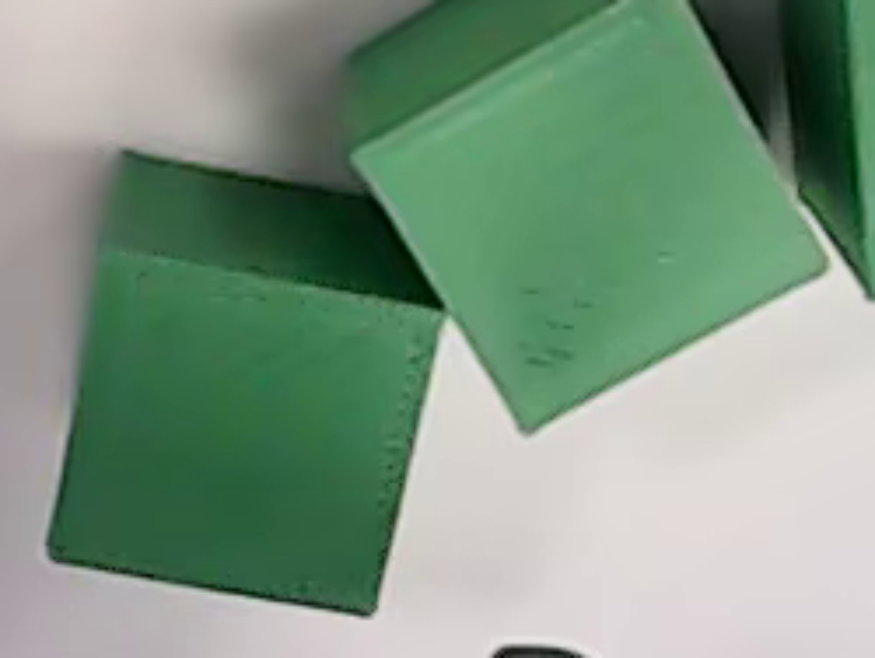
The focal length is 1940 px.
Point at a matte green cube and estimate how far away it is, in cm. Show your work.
Pixel: (554, 138)
Edge pixels: (413, 254), (726, 82)
Size in pixels = sqrt((726 - 413)**2 + (254 - 82)**2) = 357 px
Actual size ~ 2.1 cm
Distance = focal length * actual size / size in pixels = 1940 * 2.1 / 357 = 11.4 cm
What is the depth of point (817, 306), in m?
0.129
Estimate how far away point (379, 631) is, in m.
0.136
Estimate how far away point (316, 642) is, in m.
0.137
